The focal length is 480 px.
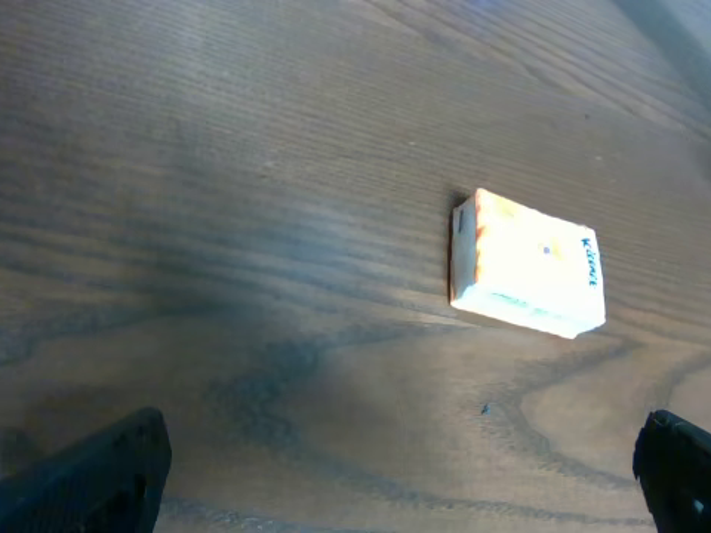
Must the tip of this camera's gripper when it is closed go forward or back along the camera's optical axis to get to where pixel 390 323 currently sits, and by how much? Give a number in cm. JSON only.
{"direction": "forward", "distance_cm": 10.8}

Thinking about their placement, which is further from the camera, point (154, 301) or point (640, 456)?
point (154, 301)

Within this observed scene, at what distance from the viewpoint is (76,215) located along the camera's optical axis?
174 mm

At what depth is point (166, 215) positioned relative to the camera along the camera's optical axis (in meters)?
0.185

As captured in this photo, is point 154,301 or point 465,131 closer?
point 154,301

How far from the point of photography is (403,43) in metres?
0.274

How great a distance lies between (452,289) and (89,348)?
143mm

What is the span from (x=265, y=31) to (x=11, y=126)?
0.118 metres

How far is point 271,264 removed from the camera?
0.193 metres

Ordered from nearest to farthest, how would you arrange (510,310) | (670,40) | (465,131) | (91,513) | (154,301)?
(91,513) < (154,301) < (510,310) < (465,131) < (670,40)

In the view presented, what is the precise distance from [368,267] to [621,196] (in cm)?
19.6

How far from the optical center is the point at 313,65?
24.2cm

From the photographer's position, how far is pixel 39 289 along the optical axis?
0.161 meters

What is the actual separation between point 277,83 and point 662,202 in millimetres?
267

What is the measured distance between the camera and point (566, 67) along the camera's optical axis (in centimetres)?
33.4

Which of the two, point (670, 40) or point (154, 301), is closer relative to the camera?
point (154, 301)

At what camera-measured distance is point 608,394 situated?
232mm

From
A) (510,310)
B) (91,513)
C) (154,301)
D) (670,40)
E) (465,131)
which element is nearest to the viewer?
(91,513)

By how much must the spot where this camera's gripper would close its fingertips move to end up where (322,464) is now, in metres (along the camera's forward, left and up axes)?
(0.076, 0.019, -0.036)

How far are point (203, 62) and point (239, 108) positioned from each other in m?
0.027

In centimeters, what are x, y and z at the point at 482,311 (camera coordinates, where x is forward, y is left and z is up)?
(21.9, -5.9, -2.1)

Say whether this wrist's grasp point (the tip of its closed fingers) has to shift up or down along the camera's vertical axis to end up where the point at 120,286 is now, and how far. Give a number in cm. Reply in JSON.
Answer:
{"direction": "up", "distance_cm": 2.7}

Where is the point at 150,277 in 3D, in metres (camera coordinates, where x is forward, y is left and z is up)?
(0.175, 0.071, -0.004)

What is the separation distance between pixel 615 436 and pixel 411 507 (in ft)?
0.384

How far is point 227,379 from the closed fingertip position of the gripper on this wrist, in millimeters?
92

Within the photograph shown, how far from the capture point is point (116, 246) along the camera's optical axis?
0.174 meters

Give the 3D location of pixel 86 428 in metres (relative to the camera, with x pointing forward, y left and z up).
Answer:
(0.151, 0.080, -0.049)
